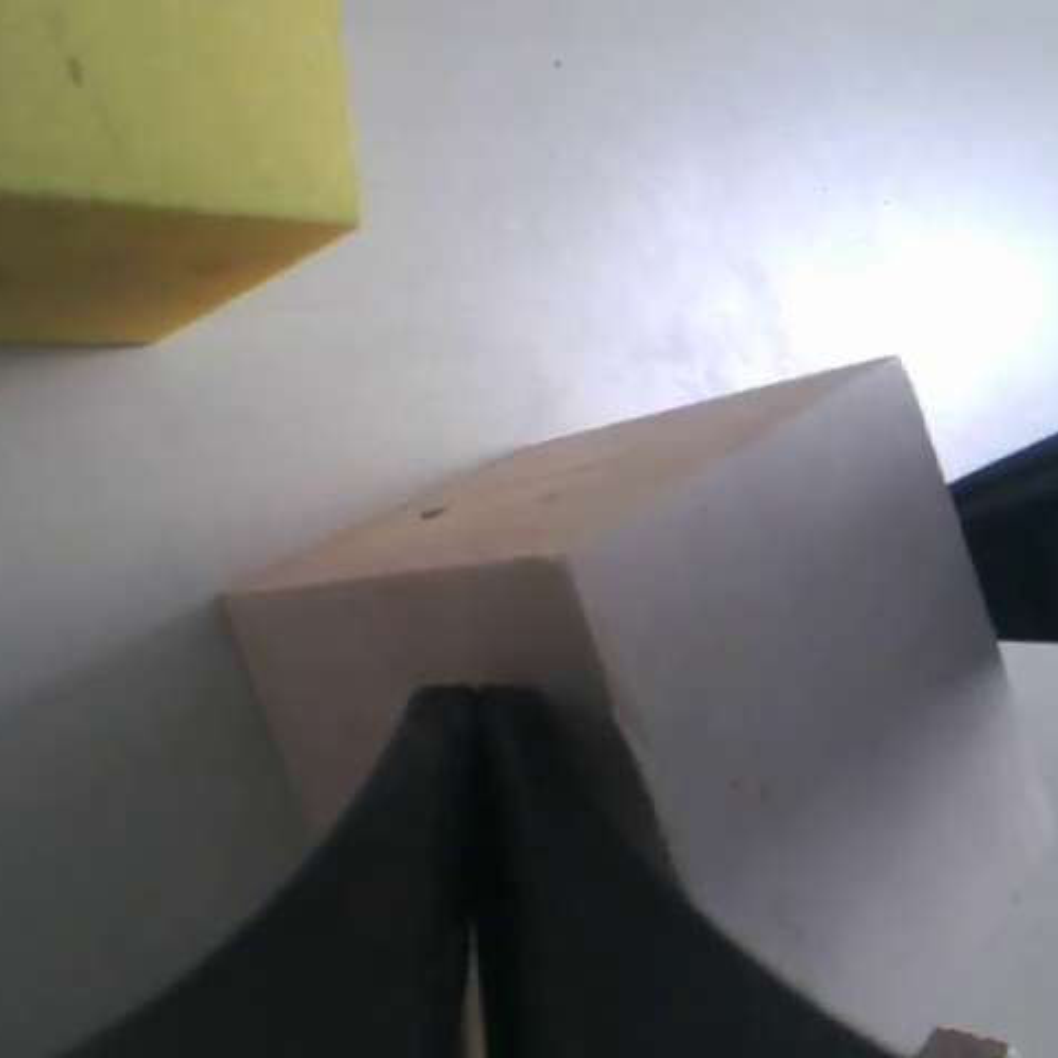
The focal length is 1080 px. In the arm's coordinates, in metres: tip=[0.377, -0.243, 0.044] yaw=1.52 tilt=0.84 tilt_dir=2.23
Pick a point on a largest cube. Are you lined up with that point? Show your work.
Largest cube: pixel (735, 574)
Spot straight below the gripper: (214, 732)
Error right in the image ≈ 0.024 m
Error up in the image ≈ 0.021 m
Image right, in the arm's axes = (cos(yaw), sin(yaw)) = (cos(1.52), sin(1.52)) = (0.051, 0.999)
Image up, in the arm's axes = (-sin(yaw), cos(yaw)) = (-0.999, 0.051)
Move = error right × image right + error up × image up = 0.024 × (0.051, 0.999) + 0.021 × (-0.999, 0.051) = (-0.020, 0.025) m
New position = tip + move = (0.377, -0.243) + (-0.020, 0.025) = (0.357, -0.218) m
Length of the move = √((-0.020)² + 0.025²) = 0.032 m
Lined up (within 0.02 m)? 0.032 ≥ 0.02, so no
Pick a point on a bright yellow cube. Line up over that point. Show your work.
Bright yellow cube: pixel (5, 170)
Spot straight below the gripper: (214, 732)
Error right in the image ≈ -0.052 m
Error up in the image ≈ 0.056 m
Image right, in the arm's axes = (cos(yaw), sin(yaw)) = (cos(1.52), sin(1.52)) = (0.051, 0.999)
Image up, in the arm's axes = (-sin(yaw), cos(yaw)) = (-0.999, 0.051)
Move = error right × image right + error up × image up = -0.052 × (0.051, 0.999) + 0.056 × (-0.999, 0.051) = (-0.059, -0.049) m
New position = tip + move = (0.377, -0.243) + (-0.059, -0.049) = (0.318, -0.292) m
Length of the move = √((-0.059)² + (-0.049)²) = 0.077 m
Lined up before moving (within 0.02 m)? 0.077 ≥ 0.02, so no
